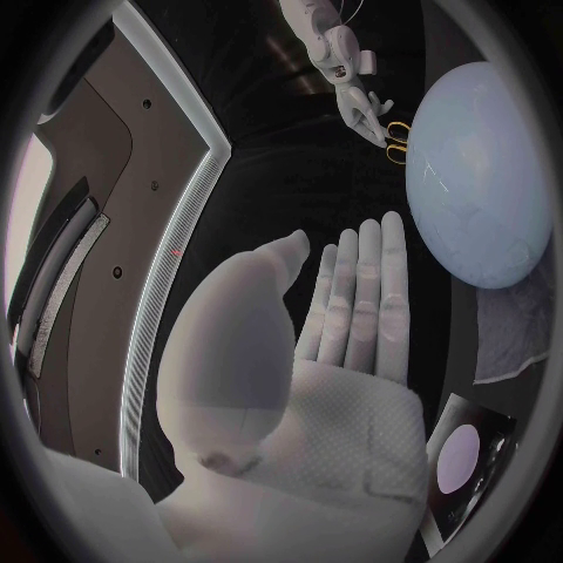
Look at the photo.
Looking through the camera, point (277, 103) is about 94cm away.
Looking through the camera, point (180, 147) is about 96cm away.
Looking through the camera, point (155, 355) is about 104cm away.
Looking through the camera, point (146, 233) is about 92cm away.
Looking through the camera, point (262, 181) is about 106cm away.
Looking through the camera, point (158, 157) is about 85cm away.
